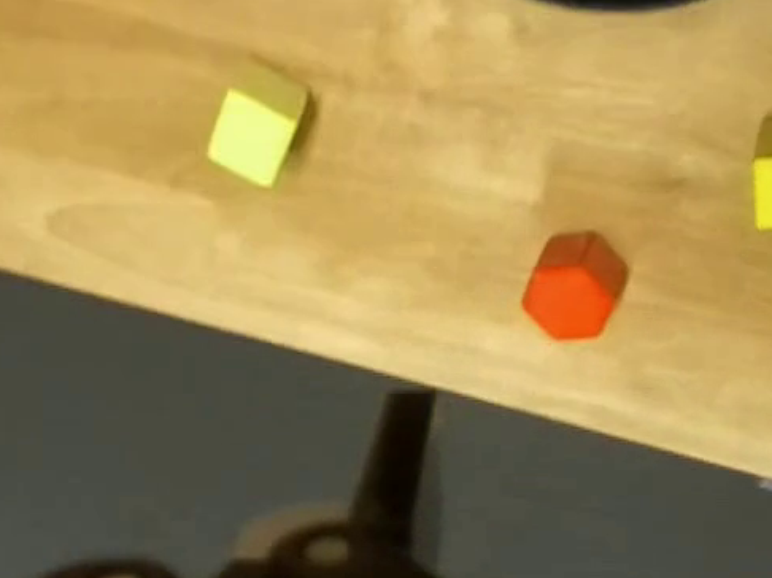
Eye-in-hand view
If the red hexagonal block at (583, 272) were shoved straight away from the small yellow block at (266, 102), which way would it slide in the camera's view, left or right?
Options: right | left
right

Suppose the right side of the image were blacked out. Would the red hexagonal block at (583, 272) be hidden?
Options: no | yes
yes

If the camera rolled a full turn around its lens axis, which side of the image would the small yellow block at (266, 102) be on, right or left?
Options: left | right
left

If this photo were flipped upside down, would the small yellow block at (266, 102) appear above the red hexagonal block at (583, 272)?
Options: yes | no
no

